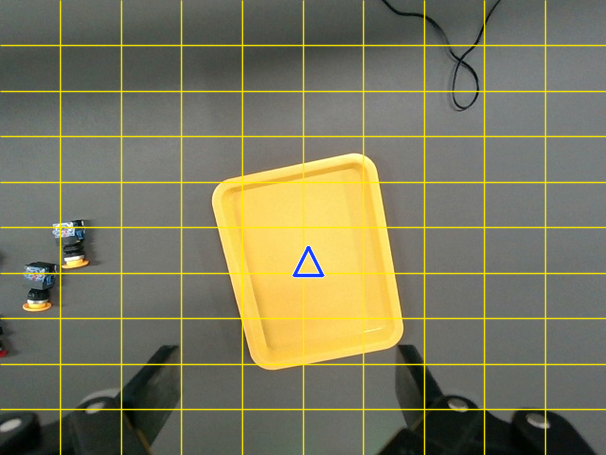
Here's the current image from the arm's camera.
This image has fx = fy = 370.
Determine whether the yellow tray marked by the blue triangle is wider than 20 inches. Nope.
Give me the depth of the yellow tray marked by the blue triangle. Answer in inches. 25 inches.
